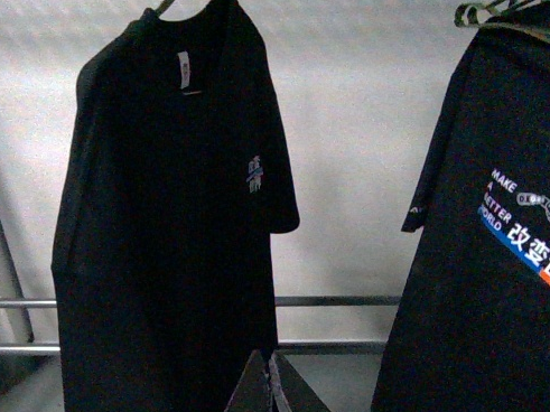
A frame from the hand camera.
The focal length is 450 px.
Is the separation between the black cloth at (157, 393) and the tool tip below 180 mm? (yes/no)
no

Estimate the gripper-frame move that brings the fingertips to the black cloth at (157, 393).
left by 57 mm / down by 196 mm / forward by 176 mm

